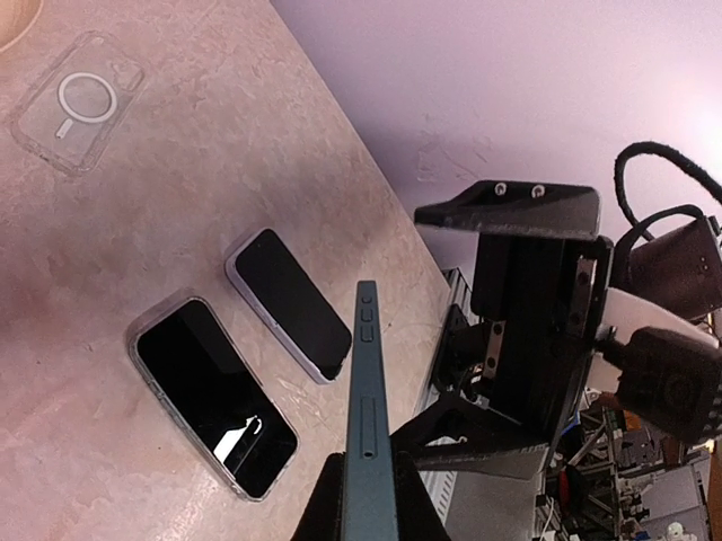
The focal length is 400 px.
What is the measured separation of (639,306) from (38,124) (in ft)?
1.280

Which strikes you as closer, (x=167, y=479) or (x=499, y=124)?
(x=167, y=479)

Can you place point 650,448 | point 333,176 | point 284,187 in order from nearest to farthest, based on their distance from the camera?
point 284,187 → point 333,176 → point 650,448

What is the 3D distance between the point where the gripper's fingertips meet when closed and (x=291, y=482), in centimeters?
24.2

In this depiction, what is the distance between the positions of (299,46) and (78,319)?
0.576 m

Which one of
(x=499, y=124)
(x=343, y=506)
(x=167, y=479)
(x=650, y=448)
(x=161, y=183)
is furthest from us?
(x=650, y=448)

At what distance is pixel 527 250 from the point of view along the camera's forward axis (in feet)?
0.599

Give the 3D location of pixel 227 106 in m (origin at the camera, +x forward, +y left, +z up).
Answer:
(0.398, 0.149, 0.182)

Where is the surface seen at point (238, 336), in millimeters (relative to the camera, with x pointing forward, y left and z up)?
(311, 101, -53)

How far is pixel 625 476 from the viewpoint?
2.617 metres

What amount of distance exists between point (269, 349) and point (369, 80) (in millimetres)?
540

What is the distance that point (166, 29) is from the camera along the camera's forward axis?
1.146 ft

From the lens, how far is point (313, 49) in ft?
2.173

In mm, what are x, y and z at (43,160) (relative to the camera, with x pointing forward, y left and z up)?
(210, 224, 78)

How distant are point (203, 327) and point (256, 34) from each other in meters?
0.454

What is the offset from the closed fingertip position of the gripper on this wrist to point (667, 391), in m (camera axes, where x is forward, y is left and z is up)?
(0.020, -0.113, 0.006)

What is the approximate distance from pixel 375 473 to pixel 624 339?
0.486 ft

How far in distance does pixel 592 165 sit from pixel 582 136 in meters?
0.054

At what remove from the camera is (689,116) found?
0.491 m

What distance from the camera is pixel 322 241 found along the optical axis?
455 mm

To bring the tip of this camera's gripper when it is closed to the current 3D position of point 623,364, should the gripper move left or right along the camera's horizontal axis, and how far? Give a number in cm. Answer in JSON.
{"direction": "right", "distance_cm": 10.8}

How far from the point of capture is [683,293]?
0.184 meters

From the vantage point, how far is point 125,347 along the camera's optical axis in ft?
0.747

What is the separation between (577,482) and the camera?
2.632 m

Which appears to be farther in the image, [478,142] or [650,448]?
[650,448]

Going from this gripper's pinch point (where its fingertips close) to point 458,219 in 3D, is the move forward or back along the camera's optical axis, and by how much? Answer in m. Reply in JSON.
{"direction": "forward", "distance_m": 0.040}
